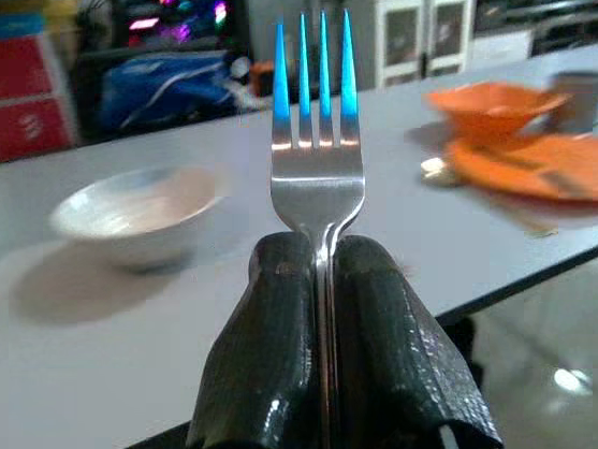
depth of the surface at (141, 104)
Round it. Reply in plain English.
The surface at (141, 104) sits about 91 cm away.
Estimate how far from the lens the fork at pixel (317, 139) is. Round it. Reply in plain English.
Roughly 13 cm from the viewpoint.
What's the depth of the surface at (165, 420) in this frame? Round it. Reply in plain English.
28 cm, roughly.
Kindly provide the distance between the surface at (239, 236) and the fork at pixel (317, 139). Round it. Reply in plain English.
They're about 35 cm apart.
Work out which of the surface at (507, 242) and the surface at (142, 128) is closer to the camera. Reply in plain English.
The nearer one is the surface at (507, 242).
